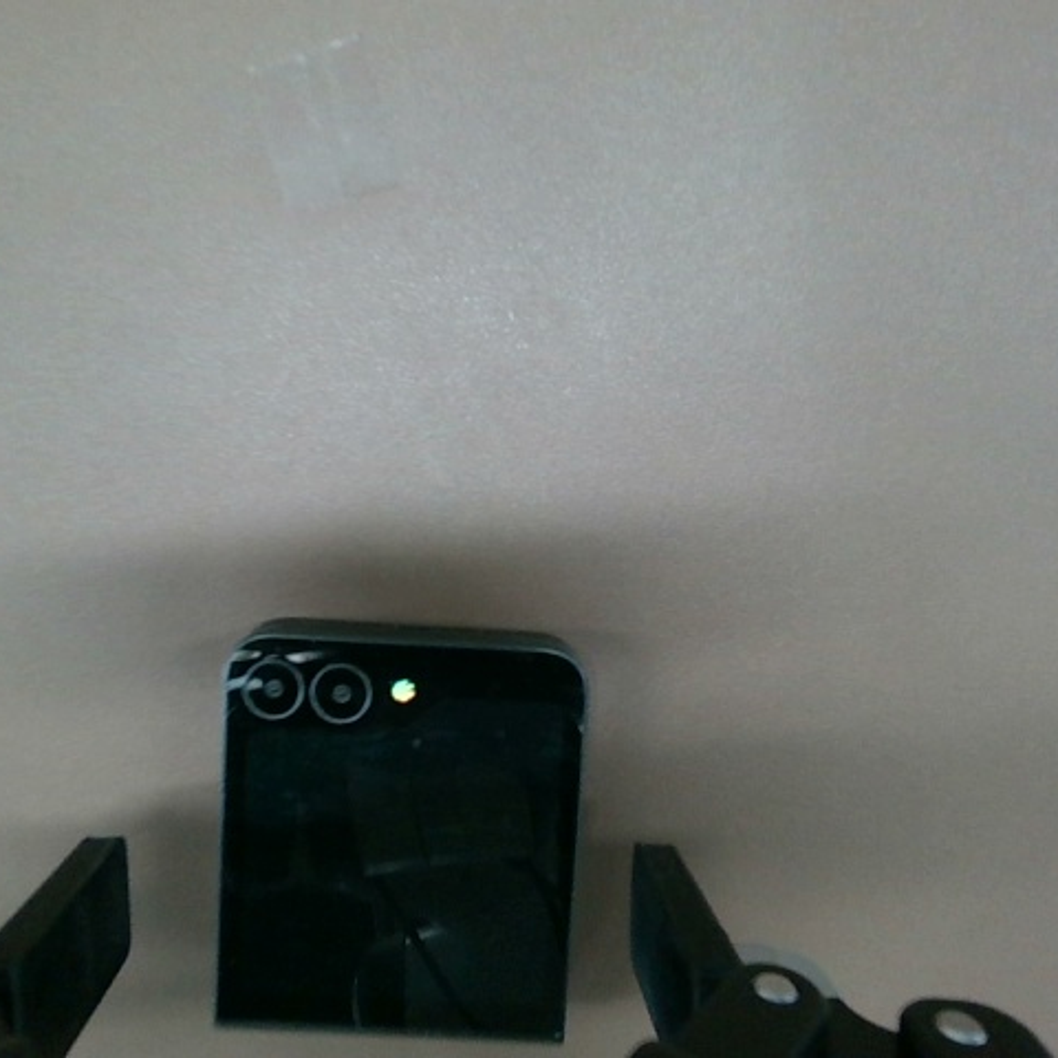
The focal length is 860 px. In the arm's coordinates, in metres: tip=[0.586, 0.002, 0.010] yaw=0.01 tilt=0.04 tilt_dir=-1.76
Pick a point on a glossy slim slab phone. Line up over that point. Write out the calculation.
Glossy slim slab phone: at (402, 761)
Going straight down, the gripper lands at: (383, 861)
Offset right in the image ~ 0.004 m
Offset up in the image ~ 0.022 m
Image right, in the arm's axes = (cos(yaw), sin(yaw)) = (cos(0.01), sin(0.01)) = (1.000, 0.010)
Image up, in the arm's axes = (-sin(yaw), cos(yaw)) = (-0.010, 1.000)
Move = offset right * image right + offset up * image up = 0.004 * (1.000, 0.010) + 0.022 * (-0.010, 1.000) = (0.004, 0.022) m
Target = tip + move = (0.586, 0.002) + (0.004, 0.022) = (0.590, 0.024) m
Length of the move = sqrt(0.004**2 + 0.022**2) = 0.022 m
Already lined up (within 0.02 m)? 0.022 >= 0.02, so no
